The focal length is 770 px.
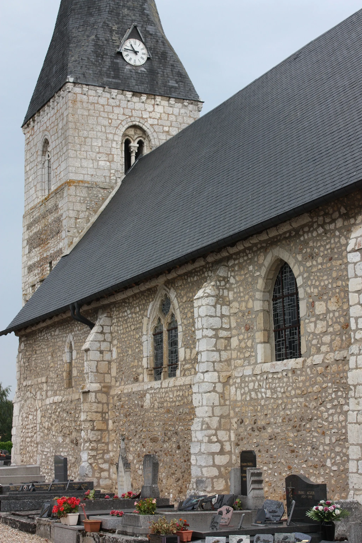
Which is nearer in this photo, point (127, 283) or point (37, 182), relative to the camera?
point (127, 283)

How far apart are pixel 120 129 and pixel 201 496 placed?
14067 millimetres

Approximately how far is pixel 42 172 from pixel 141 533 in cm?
1682

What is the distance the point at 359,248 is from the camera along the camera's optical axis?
9.66 metres

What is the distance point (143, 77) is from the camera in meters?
23.4

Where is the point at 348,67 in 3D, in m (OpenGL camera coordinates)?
(2.92, 3.55, -13.36)

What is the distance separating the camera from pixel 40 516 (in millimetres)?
11680

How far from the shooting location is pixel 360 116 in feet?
37.5

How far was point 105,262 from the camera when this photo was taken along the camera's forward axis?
17297 millimetres

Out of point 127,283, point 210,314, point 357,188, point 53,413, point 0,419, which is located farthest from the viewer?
point 0,419

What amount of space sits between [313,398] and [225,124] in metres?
8.35

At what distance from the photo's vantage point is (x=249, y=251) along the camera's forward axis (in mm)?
12375

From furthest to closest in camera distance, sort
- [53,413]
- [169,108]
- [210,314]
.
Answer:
[169,108] > [53,413] > [210,314]

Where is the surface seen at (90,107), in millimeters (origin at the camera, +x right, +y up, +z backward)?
(-2648, 4783, -22297)

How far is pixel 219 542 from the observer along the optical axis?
27.7 feet

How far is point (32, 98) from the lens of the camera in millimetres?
25594

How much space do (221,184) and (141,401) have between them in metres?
4.56

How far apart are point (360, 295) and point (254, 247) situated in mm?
2906

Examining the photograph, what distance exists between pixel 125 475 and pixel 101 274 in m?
4.95

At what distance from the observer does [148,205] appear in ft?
58.6

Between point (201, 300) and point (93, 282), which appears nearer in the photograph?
point (201, 300)

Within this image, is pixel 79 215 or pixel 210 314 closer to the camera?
pixel 210 314

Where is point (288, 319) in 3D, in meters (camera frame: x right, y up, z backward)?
(1.64, -0.73, -11.65)
